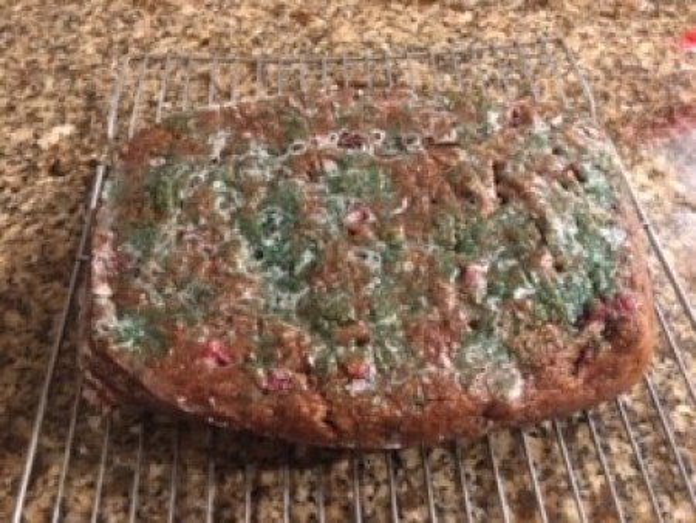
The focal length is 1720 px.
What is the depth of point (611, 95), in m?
0.90
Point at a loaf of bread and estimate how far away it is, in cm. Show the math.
Pixel: (368, 270)
Opposite edges: (90, 270), (642, 265)
Span in the image = √((642 - 90)² + (270 - 265)²) = 552 px
True span ≈ 22.0 cm
Distance = focal length · true span / span in the image = 1720 · 22.0 / 552 = 68.6 cm
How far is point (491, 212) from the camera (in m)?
0.70
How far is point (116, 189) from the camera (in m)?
0.72
